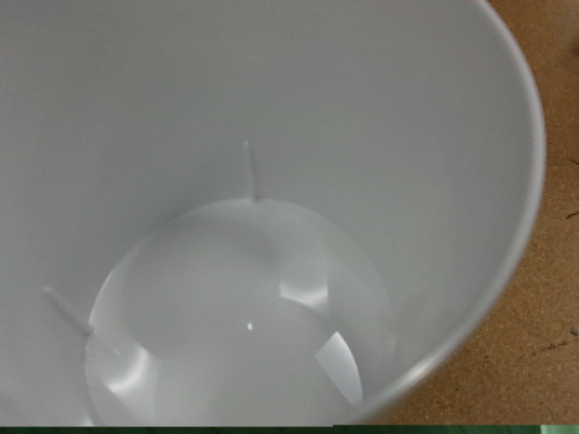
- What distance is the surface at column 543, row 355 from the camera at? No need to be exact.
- About 39 centimeters.
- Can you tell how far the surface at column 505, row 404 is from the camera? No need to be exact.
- About 37 centimeters.
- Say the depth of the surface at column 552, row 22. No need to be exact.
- About 60 centimeters.
